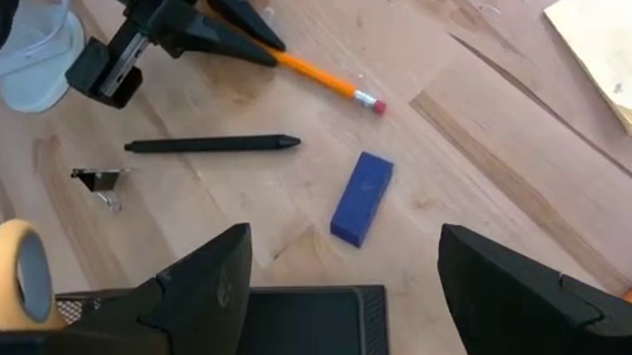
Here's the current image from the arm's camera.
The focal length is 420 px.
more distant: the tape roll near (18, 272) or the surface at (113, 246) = The surface at (113, 246).
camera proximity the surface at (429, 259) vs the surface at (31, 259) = The surface at (31, 259).
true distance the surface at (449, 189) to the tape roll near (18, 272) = 19 centimeters.
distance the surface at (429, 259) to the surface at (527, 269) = 14 centimeters.
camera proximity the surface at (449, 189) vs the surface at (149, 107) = The surface at (449, 189).
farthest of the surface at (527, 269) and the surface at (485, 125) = The surface at (485, 125).
